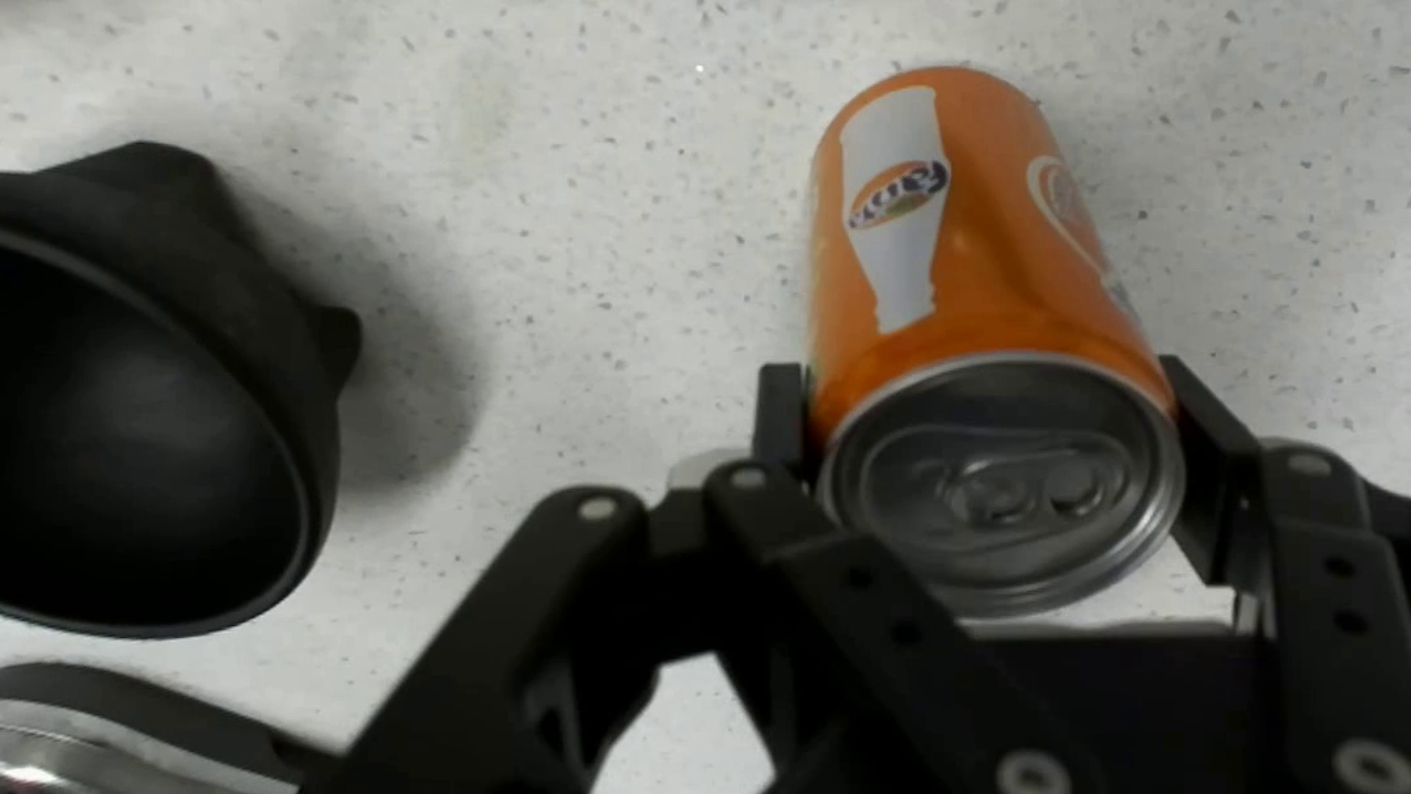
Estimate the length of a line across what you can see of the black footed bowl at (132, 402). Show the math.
Actual span ≈ 12.0 cm
Edges: (153, 143), (153, 638)
Span in pixels = 638 − 143 = 495 px
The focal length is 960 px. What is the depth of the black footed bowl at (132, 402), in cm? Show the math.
Depth = focal length × actual span / span in pixels = 960 × 12.0 / 495 = 23.3 cm
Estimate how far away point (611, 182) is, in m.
0.229
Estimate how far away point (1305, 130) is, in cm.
21.5
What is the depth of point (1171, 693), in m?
0.086
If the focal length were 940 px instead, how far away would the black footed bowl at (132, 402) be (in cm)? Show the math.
Depth = focal length × actual span / span in pixels = 940 × 12.0 / 495 = 22.8 cm
